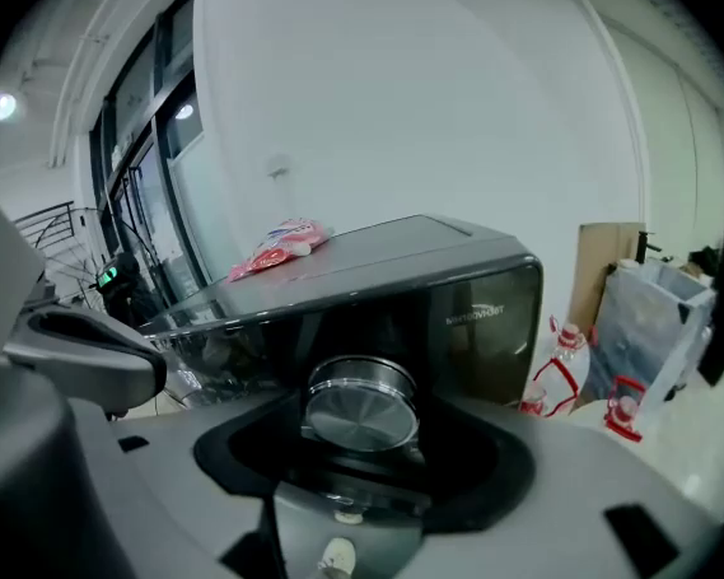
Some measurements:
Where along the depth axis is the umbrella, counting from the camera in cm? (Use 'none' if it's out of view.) none
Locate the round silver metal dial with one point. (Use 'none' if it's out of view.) (x=360, y=398)
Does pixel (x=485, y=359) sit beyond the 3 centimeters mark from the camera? yep
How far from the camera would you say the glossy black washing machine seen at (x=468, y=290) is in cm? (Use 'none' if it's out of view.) ~7.7 centimeters
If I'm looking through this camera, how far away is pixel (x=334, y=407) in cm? ~8.5 centimeters
